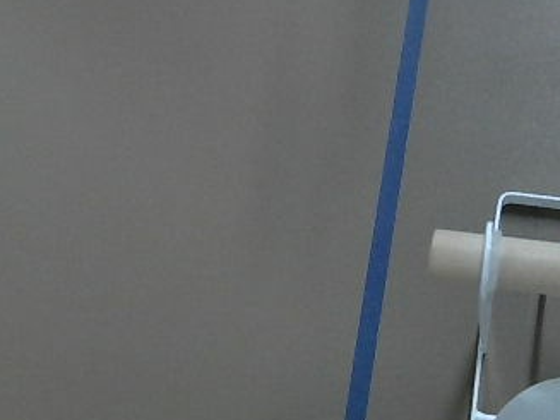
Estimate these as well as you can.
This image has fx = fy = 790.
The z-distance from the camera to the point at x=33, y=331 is four hundred twenty millimetres.
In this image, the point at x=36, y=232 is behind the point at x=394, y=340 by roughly sixty-six millimetres.
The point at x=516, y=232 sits three hundred sixty-six millimetres from the camera.
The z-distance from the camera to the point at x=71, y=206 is four hundred thirty-four millimetres.
